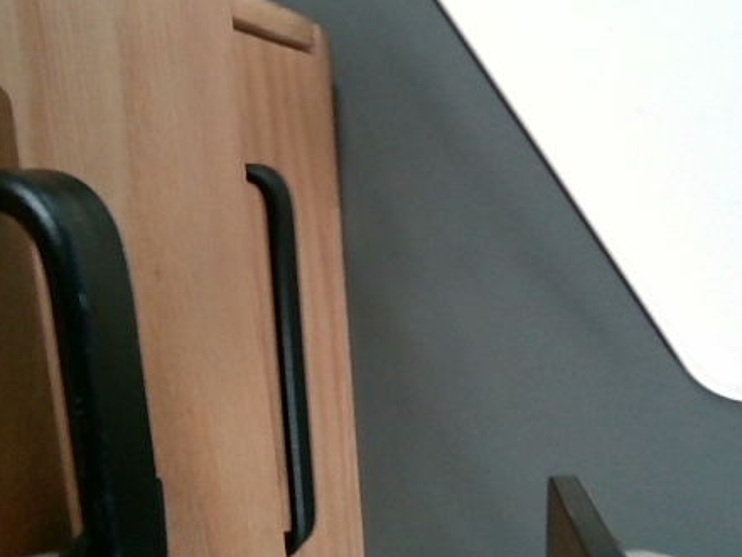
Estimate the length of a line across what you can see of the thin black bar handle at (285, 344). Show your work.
Physical size ≈ 16.2 cm
Edges: (267, 166), (306, 540)
Size in the image = sqrt((306 - 267)^2 + (540 - 166)^2) = 376 px
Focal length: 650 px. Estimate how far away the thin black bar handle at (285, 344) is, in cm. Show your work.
Depth = focal length * physical size / size in the image = 650 * 16.2 / 376 = 28.0 cm
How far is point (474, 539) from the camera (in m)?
0.392
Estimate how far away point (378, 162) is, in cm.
37.7
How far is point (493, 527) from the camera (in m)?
0.386
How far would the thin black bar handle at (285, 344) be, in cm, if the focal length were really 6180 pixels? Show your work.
Depth = focal length * physical size / size in the image = 6180 * 16.2 / 376 = 266.3 cm
